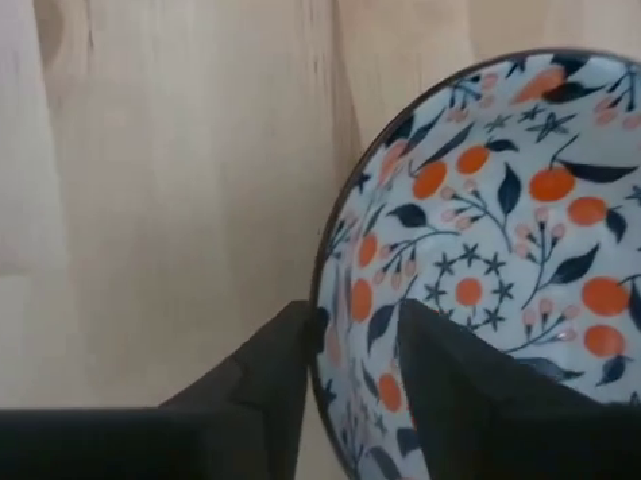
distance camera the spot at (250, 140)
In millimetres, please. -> 141
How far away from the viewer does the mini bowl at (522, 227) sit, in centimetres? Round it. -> 13
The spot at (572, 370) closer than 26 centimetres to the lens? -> yes
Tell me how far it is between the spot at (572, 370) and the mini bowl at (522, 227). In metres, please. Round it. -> 0.04
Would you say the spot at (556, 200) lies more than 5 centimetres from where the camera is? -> yes
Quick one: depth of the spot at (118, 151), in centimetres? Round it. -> 13
